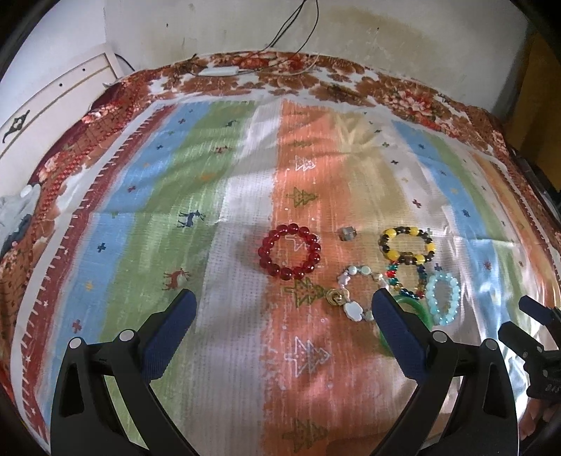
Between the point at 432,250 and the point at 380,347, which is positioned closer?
the point at 380,347

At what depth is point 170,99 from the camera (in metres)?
0.492

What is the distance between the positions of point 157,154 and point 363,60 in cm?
87.3

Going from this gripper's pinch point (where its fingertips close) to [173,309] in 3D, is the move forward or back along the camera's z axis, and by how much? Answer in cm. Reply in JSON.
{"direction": "back", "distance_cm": 4.7}

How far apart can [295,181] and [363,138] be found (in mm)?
225

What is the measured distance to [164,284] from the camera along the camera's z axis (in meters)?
0.203

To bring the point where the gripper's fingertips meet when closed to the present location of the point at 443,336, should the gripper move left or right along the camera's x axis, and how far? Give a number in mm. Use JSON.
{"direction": "right", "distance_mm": 62}

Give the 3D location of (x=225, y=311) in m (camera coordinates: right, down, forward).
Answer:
(-0.057, 0.077, 0.194)

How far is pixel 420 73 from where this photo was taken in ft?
2.093

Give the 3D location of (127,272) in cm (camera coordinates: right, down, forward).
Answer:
(-18.6, 4.9, 20.4)

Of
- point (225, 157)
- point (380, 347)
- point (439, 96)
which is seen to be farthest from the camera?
point (439, 96)

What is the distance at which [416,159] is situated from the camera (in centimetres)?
39.1

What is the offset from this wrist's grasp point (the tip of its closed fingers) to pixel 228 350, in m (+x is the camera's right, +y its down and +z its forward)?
(-0.050, 0.074, 0.040)

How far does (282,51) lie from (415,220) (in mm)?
830

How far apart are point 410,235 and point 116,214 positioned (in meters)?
0.431

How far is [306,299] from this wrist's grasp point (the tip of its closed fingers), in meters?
0.092

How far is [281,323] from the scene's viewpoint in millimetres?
193

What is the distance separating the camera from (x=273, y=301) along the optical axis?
206mm

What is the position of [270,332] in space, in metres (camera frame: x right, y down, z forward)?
(-0.013, 0.094, 0.187)

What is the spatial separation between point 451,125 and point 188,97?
3.154 ft

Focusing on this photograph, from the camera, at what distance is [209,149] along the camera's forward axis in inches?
13.68

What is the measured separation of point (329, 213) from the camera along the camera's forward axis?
0.282 meters

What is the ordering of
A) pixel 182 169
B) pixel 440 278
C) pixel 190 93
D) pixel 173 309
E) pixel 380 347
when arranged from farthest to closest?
pixel 190 93
pixel 182 169
pixel 440 278
pixel 380 347
pixel 173 309

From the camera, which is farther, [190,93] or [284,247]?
[190,93]

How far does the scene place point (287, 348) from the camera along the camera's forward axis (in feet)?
0.588

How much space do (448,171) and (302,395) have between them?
53.1cm

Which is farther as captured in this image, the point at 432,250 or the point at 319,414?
the point at 432,250
